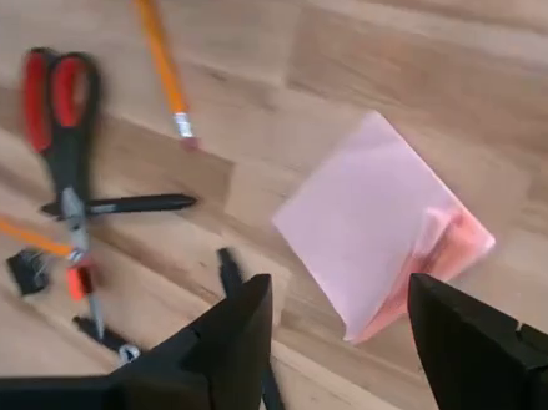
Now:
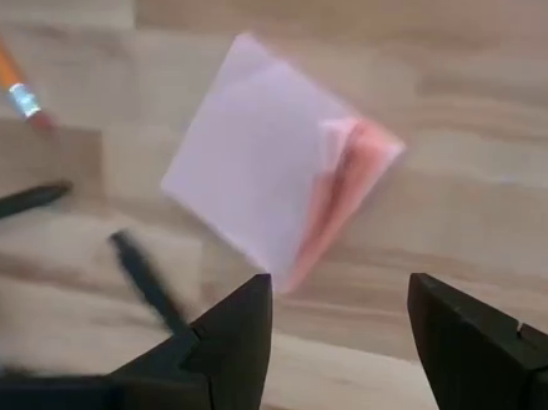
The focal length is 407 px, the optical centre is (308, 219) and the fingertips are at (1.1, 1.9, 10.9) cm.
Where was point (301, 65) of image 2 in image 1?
[421, 150]
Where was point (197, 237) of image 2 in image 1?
[290, 269]
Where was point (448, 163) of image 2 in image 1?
[539, 271]
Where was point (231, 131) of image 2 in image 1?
[343, 191]
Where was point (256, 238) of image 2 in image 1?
[341, 286]
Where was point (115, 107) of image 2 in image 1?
[252, 147]
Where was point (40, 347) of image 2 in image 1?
[138, 320]
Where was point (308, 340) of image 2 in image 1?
[362, 388]
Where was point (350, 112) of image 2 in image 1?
[453, 203]
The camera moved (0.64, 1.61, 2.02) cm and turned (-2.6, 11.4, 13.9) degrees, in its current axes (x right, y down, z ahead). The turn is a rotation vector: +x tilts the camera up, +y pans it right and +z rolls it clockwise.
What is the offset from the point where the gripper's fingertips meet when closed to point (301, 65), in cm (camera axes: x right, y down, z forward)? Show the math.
Same point in image 1: (421, 150)
Lens distortion: small
Without the rotation = (421, 150) rotated by (2.6, -11.4, -13.9) degrees = (317, 118)
Disparity in y = 118 - 65 = 53 px
Pixels from centre = 118 - 219 = -101 px
Depth = (focal length * move down - pixels from centre * move ahead) / disparity = (407 * 1.61 - (-101) * 2.02) / 53 = (655.27 - (-204.02)) / 53 = 859.29 / 53 = 16.2 cm
Right of the camera = (x - centre x) * depth / focal length = (301 - 308) * 16.2 / 407 = -0.3 cm
Down from the camera = (y - centre y) * depth / focal length = (65 - 219) * 16.2 / 407 = -6.1 cm
From the fingertips = (right, down, depth) - fingertips = (-0.3, -6.1, 16.2) - (1.1, 1.9, 10.9) = (-1.4, -8.0, 5.3) cm
Would the fingertips close on that exact spot? no
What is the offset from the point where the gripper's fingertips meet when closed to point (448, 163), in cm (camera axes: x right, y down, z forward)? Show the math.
Same point in image 1: (539, 271)
Lens distortion: small
Without the rotation = (539, 271) rotated by (2.6, -11.4, -13.9) degrees = (445, 206)
Disparity in y = 206 - 163 = 43 px
Pixels from centre = 206 - 219 = -13 px
Depth = (focal length * move down - pixels from centre * move ahead) / disparity = (407 * 1.61 - (-13) * 2.02) / 43 = (655.27 - (-26.26)) / 43 = 681.53 / 43 = 15.8 cm
Right of the camera = (x - centre x) * depth / focal length = (448 - 308) * 15.8 / 407 = 5.4 cm
Down from the camera = (y - centre y) * depth / focal length = (163 - 219) * 15.8 / 407 = -2.2 cm
From the fingertips = (right, down, depth) - fingertips = (5.4, -2.2, 15.8) - (1.1, 1.9, 10.9) = (4.3, -4.1, 4.9) cm
Would the fingertips close on that exact spot? no
